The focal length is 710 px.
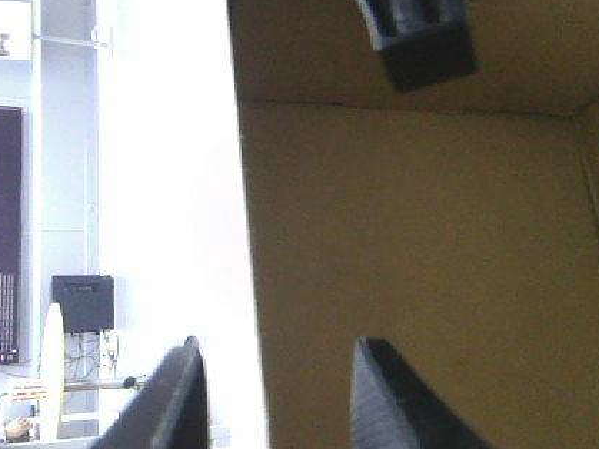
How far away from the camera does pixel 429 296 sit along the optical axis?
28.6 cm

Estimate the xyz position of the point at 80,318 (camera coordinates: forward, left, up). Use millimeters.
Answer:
(4216, 1312, -562)

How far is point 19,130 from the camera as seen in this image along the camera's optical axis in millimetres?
4474

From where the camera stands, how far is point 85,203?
14.871ft

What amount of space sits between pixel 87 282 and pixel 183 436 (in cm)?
436.5

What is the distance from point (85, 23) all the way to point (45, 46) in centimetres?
31.0

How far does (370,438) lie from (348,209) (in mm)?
191

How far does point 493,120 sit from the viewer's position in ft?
1.03

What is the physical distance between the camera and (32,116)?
4.49 m

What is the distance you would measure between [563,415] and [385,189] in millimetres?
112

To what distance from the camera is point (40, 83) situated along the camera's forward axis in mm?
4506

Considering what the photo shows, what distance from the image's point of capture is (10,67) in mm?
4451

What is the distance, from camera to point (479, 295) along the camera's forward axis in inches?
11.46

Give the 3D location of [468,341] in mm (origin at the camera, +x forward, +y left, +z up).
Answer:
(285, -67, -46)

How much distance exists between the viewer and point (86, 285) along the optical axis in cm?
425.7

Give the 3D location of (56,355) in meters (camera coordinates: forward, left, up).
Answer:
(3.098, 1.069, -0.576)

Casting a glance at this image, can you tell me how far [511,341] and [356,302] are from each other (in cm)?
6.5

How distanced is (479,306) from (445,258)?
2.3 centimetres
